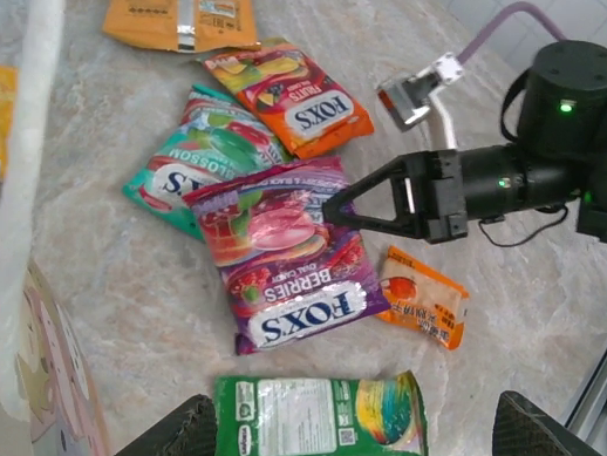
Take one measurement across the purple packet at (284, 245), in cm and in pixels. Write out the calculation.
True span ≈ 14.1 cm
Edges: (259, 173), (314, 333)
Apparent span = √((314 - 259)² + (333 - 173)²) = 169 px
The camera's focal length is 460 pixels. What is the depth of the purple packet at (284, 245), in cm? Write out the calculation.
Distance from the camera = focal length · true span / apparent span = 460 · 14.1 / 169 = 38.4 cm
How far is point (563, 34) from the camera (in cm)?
68.2
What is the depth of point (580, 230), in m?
0.349
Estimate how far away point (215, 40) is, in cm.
49.1
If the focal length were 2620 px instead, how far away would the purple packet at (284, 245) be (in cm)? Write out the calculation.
Distance from the camera = focal length · true span / apparent span = 2620 · 14.1 / 169 = 218.6 cm
